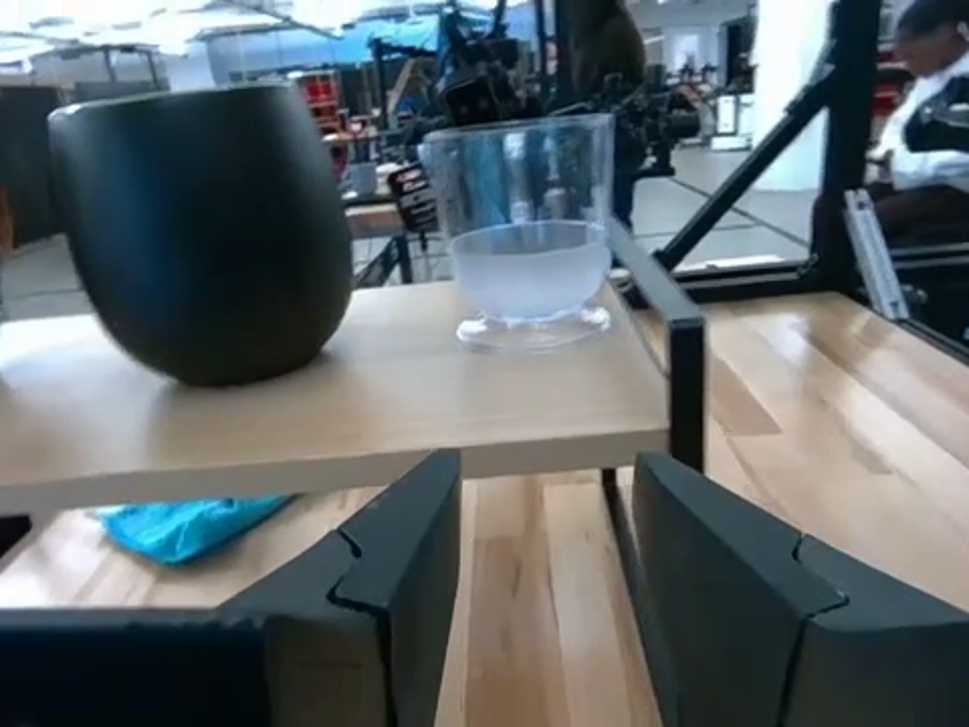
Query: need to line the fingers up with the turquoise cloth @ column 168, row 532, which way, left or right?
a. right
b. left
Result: b. left
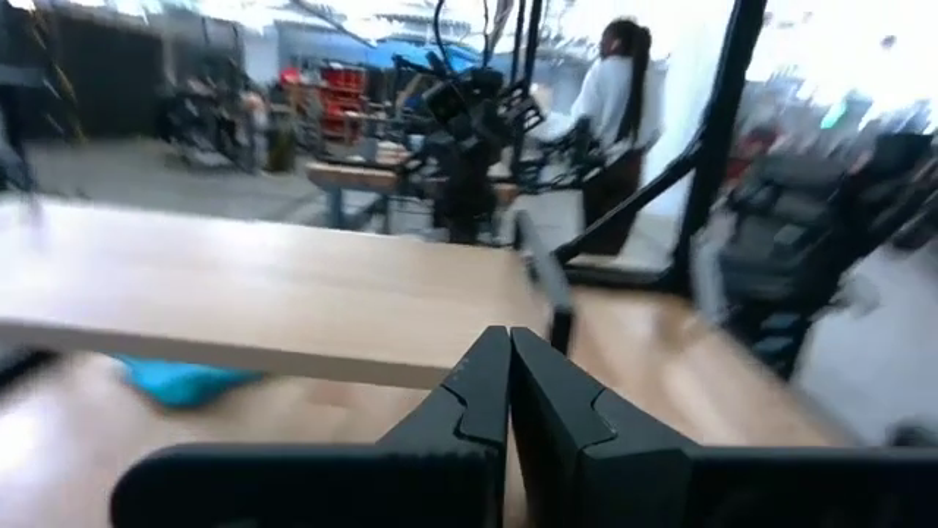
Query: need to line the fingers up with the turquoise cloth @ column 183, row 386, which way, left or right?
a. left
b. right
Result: a. left
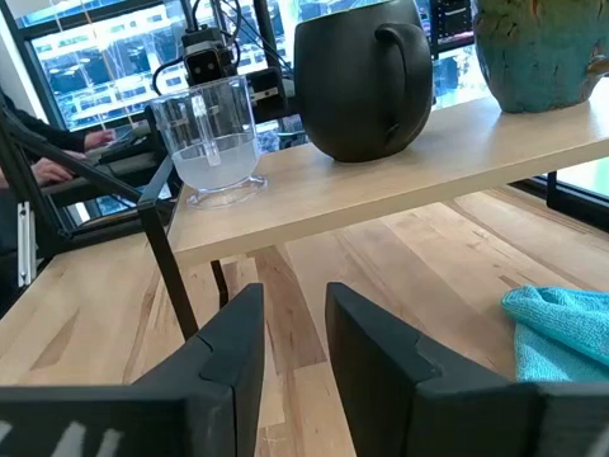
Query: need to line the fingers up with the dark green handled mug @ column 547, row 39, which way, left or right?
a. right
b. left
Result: a. right
